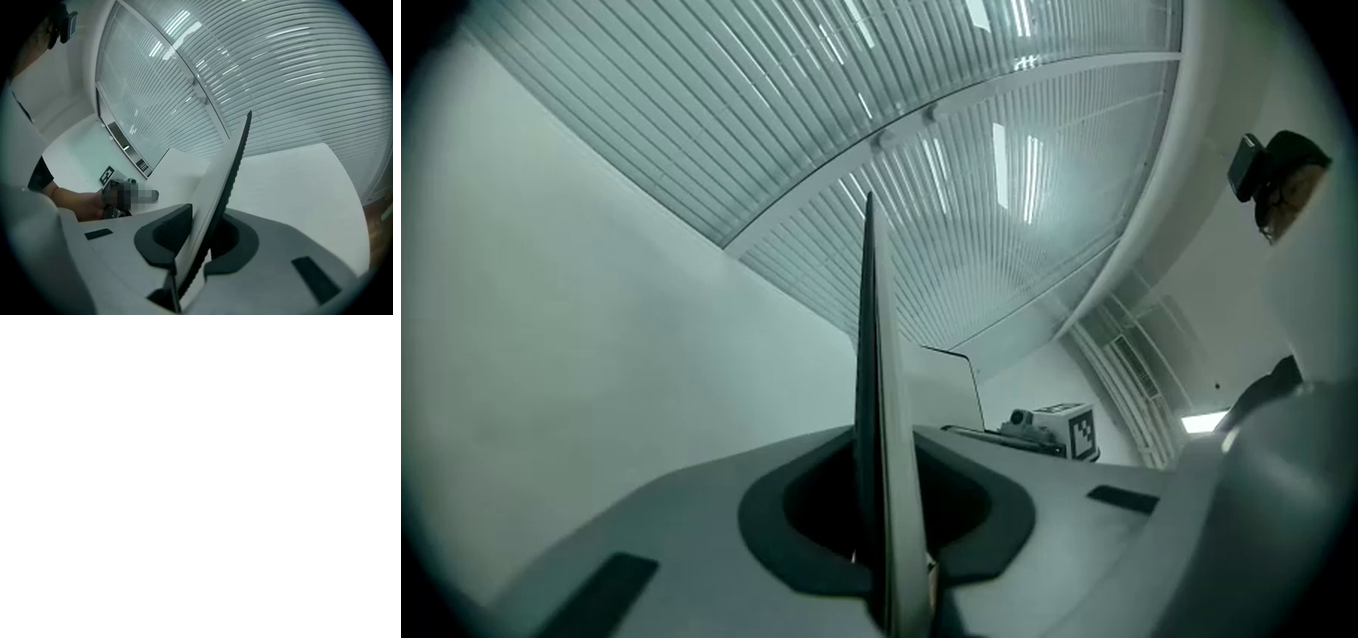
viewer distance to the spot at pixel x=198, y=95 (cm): 41.1
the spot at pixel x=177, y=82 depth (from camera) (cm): 41.7
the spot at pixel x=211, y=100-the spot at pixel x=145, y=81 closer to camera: spot at pixel x=211, y=100
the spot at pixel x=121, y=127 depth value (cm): 107.4
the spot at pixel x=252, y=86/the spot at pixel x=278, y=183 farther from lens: spot at pixel x=252, y=86
